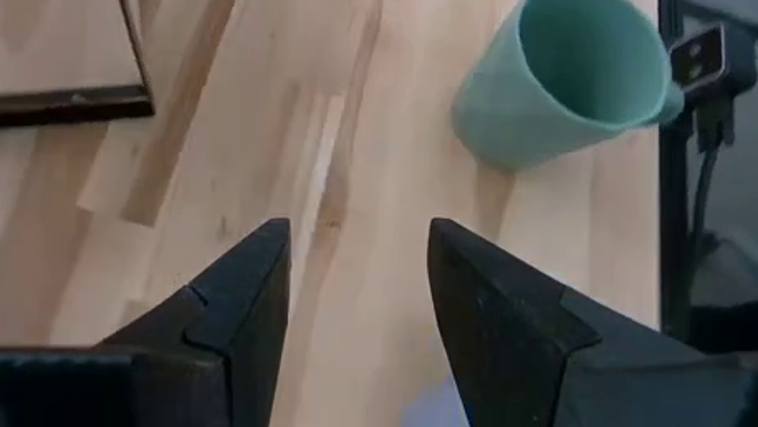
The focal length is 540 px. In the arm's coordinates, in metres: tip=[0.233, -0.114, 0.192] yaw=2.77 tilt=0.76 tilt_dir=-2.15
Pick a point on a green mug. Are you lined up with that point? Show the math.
Green mug: pixel (563, 71)
Going straight down, the gripper lands at: (270, 323)
Gap right in the picture ≈ 0.178 m
Gap up in the picture ≈ 0.151 m
Picture right, in the arm's axes = (cos(yaw), sin(yaw)) = (cos(2.77), sin(2.77)) = (-0.932, 0.363)
Picture up, in the arm's axes = (-sin(yaw), cos(yaw)) = (-0.363, -0.932)
Move = gap right · picture right + gap up · picture up = 0.178 · (-0.932, 0.363) + 0.151 · (-0.363, -0.932) = (-0.221, -0.076) m
New position = tip + move = (0.233, -0.114) + (-0.221, -0.076) = (0.012, -0.190) m
Distance to move = √((-0.221)² + (-0.076)²) = 0.234 m
Lined up (within 0.02 m)? 0.234 ≥ 0.02, so no
